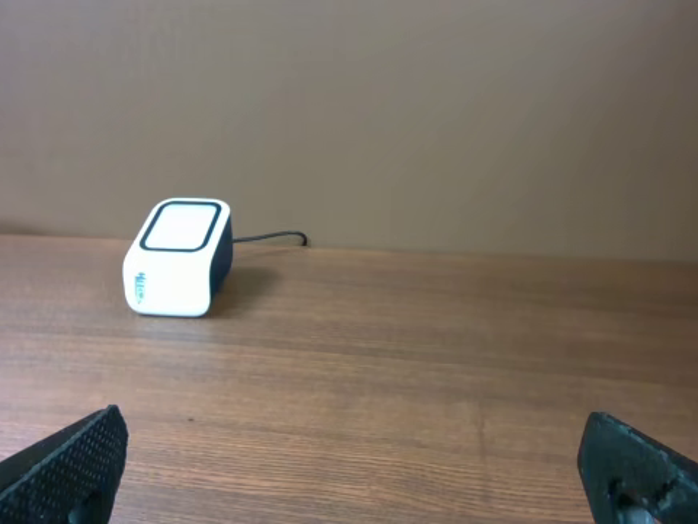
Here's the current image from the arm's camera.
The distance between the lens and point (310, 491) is 296 mm.
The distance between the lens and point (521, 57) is 515 mm.
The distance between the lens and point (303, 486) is 300 mm.
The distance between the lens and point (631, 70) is 508 mm.
